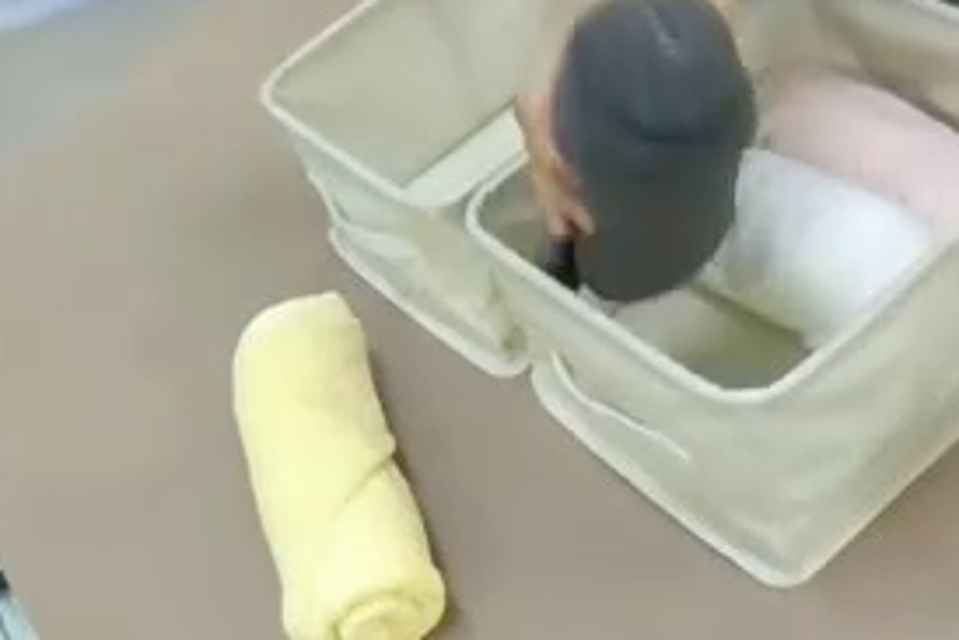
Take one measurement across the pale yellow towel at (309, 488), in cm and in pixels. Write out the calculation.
True size ≈ 7.8 cm
Opposite edges: (256, 504), (394, 465)
Apparent size = √((394 − 256)² + (504 − 465)²) = 143 px
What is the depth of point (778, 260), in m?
0.66
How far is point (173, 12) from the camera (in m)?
3.04
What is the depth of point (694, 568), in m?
0.64
